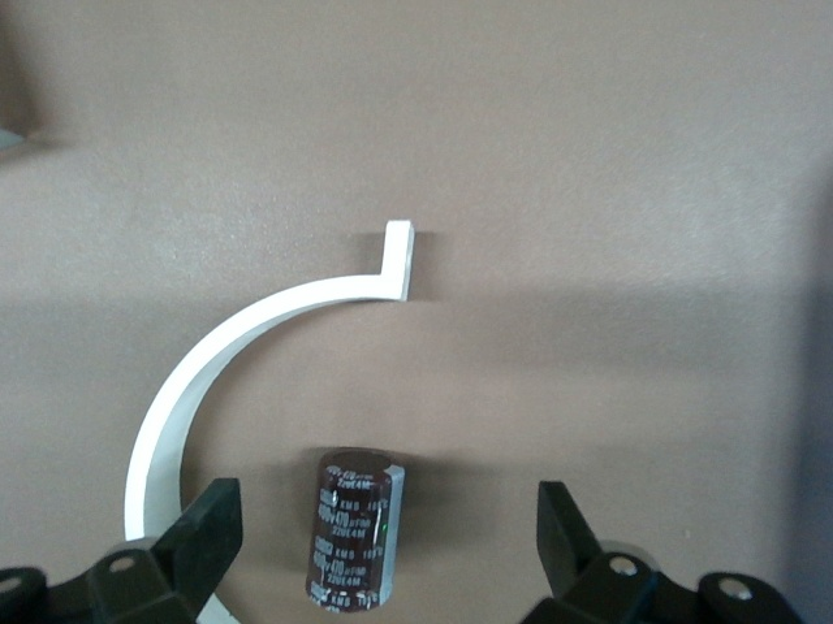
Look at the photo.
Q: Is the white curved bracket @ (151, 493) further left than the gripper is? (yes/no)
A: yes
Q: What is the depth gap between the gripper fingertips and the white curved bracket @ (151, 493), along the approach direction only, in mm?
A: 6 millimetres
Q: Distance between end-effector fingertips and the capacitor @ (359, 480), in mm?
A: 14 millimetres
